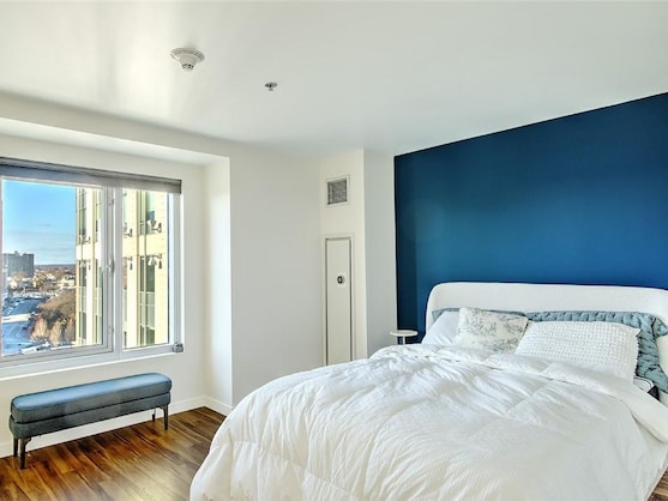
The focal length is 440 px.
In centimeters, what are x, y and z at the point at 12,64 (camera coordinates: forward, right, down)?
(230, -173, -101)

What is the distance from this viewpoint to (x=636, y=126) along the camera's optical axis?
10.4ft

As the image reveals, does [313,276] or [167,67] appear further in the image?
[313,276]

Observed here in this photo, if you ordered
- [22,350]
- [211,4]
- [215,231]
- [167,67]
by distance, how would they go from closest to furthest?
[211,4] → [167,67] → [22,350] → [215,231]

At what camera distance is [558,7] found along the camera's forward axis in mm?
1982

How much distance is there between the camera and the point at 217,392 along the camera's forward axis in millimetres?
4084

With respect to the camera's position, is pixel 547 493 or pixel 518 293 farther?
pixel 518 293

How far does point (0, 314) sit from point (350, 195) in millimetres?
3076

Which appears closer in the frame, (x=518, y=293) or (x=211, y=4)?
(x=211, y=4)

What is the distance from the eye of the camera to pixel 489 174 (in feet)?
12.8

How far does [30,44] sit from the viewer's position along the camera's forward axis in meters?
2.11

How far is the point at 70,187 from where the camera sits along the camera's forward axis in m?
3.58

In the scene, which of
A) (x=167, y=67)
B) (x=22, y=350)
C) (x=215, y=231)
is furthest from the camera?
(x=215, y=231)

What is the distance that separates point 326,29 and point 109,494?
2861 mm

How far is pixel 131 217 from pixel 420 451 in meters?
3.31

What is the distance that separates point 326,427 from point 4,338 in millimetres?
2738

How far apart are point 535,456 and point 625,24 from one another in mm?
2009

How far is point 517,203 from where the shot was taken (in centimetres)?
374

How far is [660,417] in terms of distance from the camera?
2206mm

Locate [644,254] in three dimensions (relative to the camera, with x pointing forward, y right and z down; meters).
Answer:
(3.13, 2.14, 0.03)

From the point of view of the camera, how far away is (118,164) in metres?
3.73

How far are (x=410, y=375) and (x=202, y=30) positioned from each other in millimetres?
2109

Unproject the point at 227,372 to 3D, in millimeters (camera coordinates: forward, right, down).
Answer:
(3968, -975, 1109)
